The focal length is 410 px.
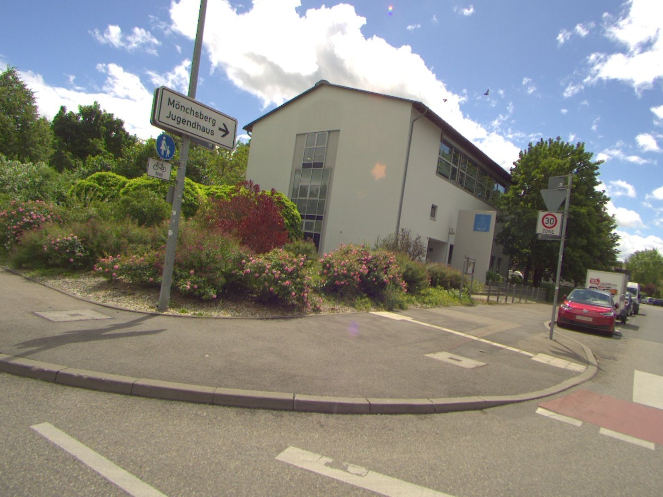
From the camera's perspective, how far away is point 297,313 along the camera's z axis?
8660 mm

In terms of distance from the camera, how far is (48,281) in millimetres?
9714

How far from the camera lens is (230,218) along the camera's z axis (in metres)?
11.6

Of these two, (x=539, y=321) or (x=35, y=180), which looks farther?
(x=35, y=180)

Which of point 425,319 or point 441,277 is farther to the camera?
point 441,277

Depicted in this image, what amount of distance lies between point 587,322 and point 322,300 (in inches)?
389

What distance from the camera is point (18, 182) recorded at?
2262cm

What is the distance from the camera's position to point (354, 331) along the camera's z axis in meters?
7.81

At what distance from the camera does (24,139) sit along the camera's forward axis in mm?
27108

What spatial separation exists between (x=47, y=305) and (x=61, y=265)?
383cm

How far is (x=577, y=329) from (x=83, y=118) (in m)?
43.0

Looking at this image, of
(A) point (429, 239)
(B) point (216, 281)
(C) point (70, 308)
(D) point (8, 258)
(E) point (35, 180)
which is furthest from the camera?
(A) point (429, 239)

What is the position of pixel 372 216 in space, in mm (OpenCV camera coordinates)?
(2708, -1981, 26738)

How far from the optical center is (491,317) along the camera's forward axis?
13.4 m

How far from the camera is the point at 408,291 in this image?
48.3 ft

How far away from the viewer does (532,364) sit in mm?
7320

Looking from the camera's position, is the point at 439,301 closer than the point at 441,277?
Yes

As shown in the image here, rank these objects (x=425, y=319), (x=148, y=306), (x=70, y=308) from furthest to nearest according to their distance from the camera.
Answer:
(x=425, y=319) → (x=148, y=306) → (x=70, y=308)

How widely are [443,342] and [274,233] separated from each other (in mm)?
5488

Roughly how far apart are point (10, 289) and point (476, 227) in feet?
90.5

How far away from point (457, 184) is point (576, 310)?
61.5ft

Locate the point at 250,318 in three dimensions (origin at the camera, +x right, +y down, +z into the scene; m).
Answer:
(-1.52, 1.28, 7.73)

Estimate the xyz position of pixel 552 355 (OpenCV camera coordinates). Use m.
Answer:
(4.69, 2.18, 8.39)
